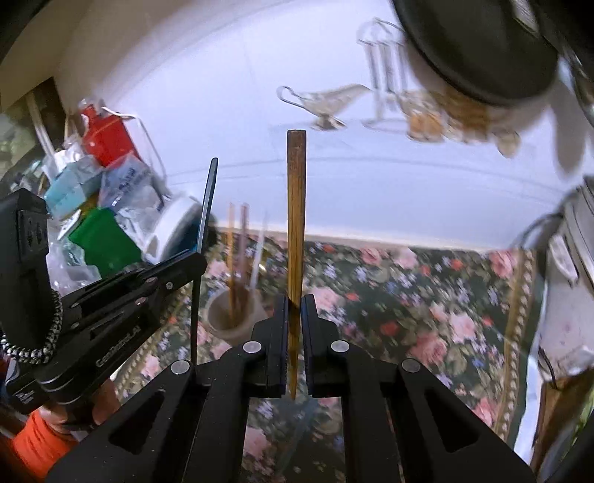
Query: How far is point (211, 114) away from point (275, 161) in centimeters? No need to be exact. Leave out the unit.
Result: 15
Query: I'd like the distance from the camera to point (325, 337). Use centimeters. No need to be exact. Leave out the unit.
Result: 9
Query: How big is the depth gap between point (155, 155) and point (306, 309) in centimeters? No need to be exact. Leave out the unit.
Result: 38
